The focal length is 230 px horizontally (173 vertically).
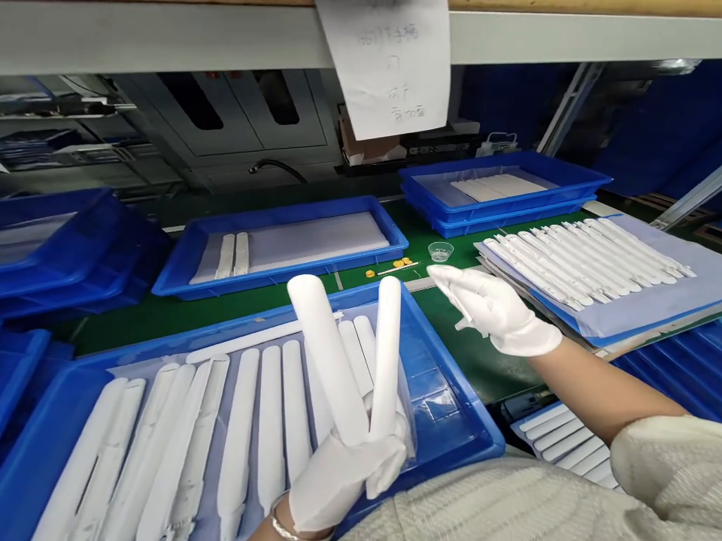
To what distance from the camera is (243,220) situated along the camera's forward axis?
85.6cm

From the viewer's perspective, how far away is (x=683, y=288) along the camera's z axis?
1.142 feet

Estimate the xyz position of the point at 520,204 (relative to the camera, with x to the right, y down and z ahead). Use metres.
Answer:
(0.456, -0.251, 0.594)

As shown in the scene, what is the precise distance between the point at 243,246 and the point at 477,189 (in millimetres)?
789

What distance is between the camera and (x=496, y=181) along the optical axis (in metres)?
0.780

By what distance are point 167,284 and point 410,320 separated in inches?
21.95

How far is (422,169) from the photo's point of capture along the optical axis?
0.835m

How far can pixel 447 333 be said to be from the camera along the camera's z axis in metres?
0.490

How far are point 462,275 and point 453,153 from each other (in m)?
1.358

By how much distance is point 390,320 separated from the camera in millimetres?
252

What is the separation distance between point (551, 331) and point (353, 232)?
0.623 metres

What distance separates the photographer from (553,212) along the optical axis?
661 mm

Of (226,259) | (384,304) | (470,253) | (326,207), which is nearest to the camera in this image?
(384,304)

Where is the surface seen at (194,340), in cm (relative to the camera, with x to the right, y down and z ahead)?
(-30.8, 17.8, 52.5)

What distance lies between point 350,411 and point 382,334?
3.83 inches

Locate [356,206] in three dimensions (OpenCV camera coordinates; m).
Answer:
(-0.009, -0.306, 0.869)

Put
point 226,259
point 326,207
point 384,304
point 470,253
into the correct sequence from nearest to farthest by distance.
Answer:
1. point 384,304
2. point 470,253
3. point 226,259
4. point 326,207

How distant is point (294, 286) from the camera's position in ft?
0.731

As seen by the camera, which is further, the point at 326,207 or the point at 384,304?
the point at 326,207

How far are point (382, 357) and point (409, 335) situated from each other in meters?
0.187

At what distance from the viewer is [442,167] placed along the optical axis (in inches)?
32.87
